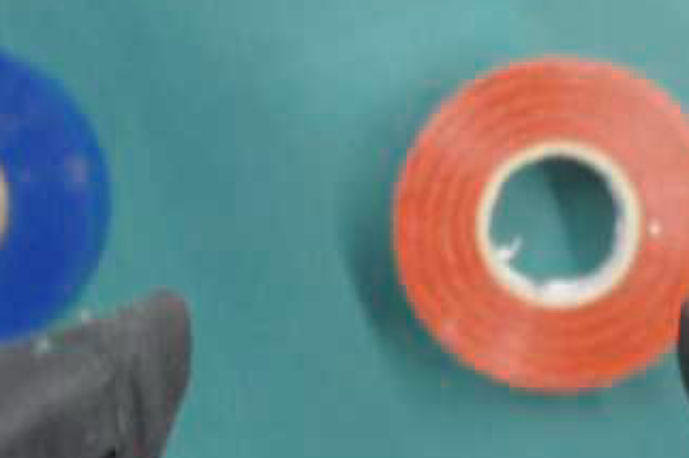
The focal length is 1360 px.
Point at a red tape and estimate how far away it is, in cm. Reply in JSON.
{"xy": [585, 332], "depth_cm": 31.2}
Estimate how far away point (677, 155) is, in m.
0.308
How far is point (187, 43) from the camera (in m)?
0.326
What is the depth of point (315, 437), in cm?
33.1
